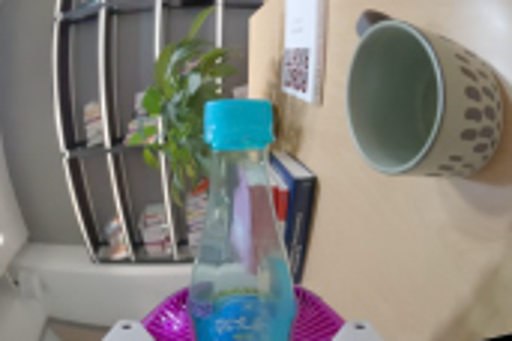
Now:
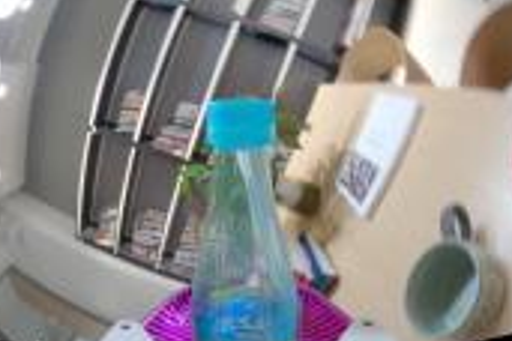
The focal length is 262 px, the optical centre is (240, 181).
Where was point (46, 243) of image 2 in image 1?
[68, 280]
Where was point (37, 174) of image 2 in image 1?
[36, 220]
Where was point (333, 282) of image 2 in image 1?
[313, 186]
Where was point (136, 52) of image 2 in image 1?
[78, 67]
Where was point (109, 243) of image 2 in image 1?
[124, 254]
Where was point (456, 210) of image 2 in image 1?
[369, 15]
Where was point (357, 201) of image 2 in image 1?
[303, 92]
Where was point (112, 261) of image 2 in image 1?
[134, 270]
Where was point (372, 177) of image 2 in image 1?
[307, 61]
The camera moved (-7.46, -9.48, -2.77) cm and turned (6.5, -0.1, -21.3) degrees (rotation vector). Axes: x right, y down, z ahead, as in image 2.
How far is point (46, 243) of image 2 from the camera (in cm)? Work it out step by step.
Same point in image 1: (68, 280)
Lens distortion: too large to triangulate
Estimated depth ≈ 199.2 cm
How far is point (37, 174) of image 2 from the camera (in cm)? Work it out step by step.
Same point in image 1: (36, 220)
Lens distortion: too large to triangulate
Estimated depth ≈ 212.2 cm
